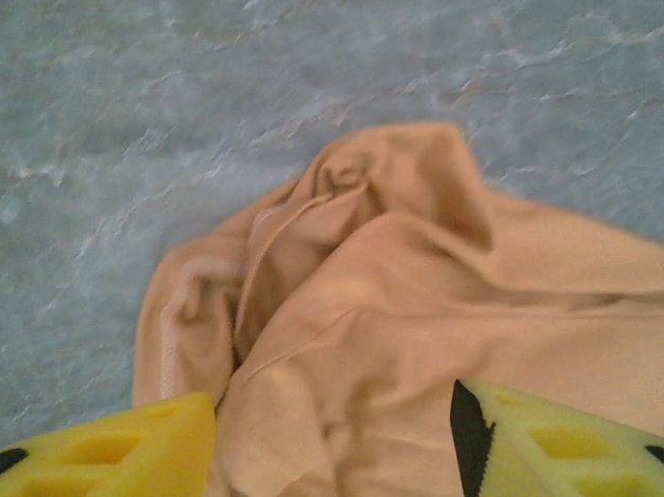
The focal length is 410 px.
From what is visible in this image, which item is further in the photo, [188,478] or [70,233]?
[70,233]

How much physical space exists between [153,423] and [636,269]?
251 millimetres

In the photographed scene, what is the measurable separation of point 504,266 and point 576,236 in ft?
0.148

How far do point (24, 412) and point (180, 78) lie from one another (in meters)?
0.161

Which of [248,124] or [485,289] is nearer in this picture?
[248,124]

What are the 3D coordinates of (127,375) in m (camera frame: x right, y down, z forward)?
(-0.092, 0.057, 0.183)

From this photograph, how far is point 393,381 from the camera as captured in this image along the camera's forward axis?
200 millimetres

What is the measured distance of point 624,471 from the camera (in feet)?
0.173

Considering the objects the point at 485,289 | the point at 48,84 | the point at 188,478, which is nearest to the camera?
the point at 188,478

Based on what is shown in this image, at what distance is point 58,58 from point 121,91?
2.8 cm

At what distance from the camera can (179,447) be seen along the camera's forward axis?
6.9cm

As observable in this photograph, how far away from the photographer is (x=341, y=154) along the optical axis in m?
0.194

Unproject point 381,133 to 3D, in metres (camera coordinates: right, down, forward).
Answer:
(0.024, -0.055, 0.197)

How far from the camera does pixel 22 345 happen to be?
6.87 inches

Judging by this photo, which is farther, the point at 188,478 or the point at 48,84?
the point at 48,84

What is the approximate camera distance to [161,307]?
18.4 cm

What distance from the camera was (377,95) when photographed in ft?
0.642

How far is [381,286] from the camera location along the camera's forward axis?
19.8 centimetres

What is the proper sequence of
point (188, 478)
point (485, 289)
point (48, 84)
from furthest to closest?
point (485, 289) > point (48, 84) > point (188, 478)

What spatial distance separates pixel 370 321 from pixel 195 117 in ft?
0.403

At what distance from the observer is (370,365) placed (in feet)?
0.650

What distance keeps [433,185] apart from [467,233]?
29 millimetres

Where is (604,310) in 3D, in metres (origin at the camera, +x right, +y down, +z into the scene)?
(0.147, 0.034, 0.223)
